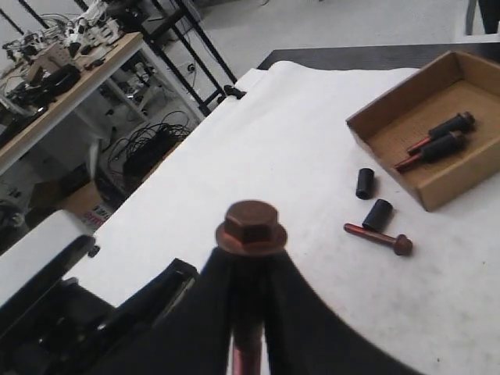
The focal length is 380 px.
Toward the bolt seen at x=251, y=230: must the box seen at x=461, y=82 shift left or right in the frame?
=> left
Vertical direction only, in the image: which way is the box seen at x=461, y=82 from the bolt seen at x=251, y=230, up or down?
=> up
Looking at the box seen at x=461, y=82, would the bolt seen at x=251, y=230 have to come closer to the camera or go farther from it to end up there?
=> farther
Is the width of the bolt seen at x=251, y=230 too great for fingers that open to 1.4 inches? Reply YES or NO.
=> NO
